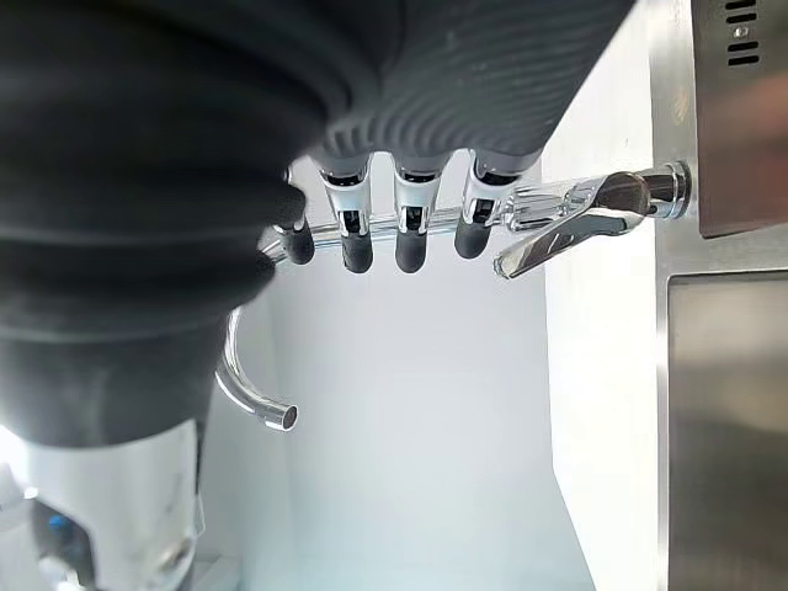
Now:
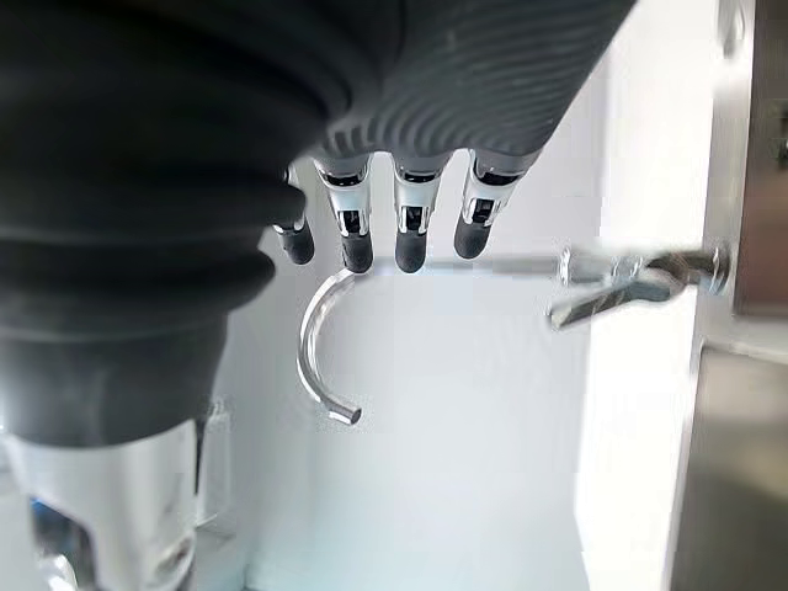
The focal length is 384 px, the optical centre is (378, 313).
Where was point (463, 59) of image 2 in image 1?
on the gripper
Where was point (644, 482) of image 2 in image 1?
[623, 437]
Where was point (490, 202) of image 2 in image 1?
on the gripper
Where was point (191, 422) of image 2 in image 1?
on the gripper
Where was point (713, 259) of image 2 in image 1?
[672, 177]
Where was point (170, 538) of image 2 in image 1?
on the gripper
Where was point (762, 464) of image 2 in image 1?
[747, 400]
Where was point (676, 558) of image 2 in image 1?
[669, 513]
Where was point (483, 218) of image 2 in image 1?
on the gripper
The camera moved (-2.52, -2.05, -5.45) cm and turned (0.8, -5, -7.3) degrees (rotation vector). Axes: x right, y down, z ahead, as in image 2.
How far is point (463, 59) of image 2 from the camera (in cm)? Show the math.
Match in image 1: it moves with the camera, so can't triangulate
Depth by eye ≈ 6.5 cm
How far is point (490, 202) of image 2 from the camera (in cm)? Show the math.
Match in image 1: it moves with the camera, so can't triangulate
Depth by eye ≈ 14.9 cm
